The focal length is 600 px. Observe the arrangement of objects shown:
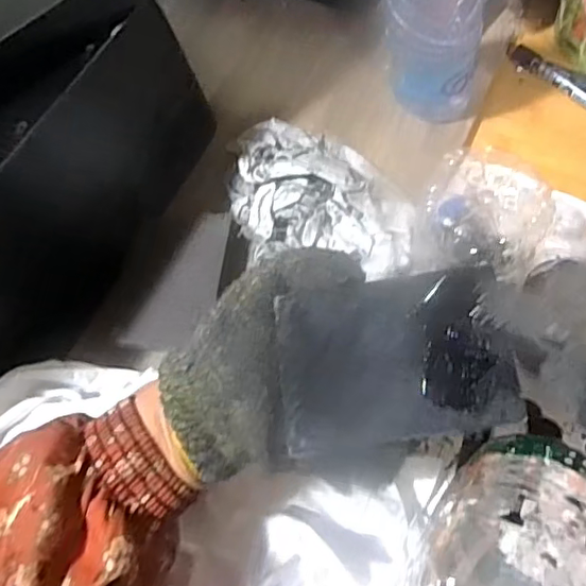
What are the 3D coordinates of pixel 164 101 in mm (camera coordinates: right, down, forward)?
(-90, -138, 429)

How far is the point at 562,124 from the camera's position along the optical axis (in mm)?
472

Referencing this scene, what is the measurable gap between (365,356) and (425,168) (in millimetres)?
252

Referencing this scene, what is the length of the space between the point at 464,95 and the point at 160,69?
0.233m

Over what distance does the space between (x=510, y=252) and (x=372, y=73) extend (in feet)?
0.818

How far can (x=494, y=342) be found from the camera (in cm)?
25.7

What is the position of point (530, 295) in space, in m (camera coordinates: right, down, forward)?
(0.104, 0.001, 0.256)

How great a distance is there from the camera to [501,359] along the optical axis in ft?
0.838

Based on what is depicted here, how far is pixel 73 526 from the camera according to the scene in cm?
28.5

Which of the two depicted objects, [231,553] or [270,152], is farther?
[270,152]

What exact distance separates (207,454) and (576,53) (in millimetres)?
429

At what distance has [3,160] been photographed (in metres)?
0.347

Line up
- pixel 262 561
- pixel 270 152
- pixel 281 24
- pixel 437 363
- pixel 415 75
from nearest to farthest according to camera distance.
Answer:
pixel 437 363
pixel 262 561
pixel 415 75
pixel 270 152
pixel 281 24

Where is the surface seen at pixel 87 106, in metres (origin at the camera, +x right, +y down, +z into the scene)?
(-0.124, -0.116, 0.376)

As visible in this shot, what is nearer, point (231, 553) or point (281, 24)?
point (231, 553)

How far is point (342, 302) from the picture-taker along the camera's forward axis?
0.271 metres

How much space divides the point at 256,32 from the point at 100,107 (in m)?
0.235

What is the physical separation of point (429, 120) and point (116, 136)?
0.799 ft

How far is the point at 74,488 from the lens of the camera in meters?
0.289

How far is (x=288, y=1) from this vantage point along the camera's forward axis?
1.848 ft

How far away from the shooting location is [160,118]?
0.430 m

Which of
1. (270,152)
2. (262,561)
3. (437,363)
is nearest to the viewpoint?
(437,363)

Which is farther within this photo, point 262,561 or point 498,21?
point 498,21
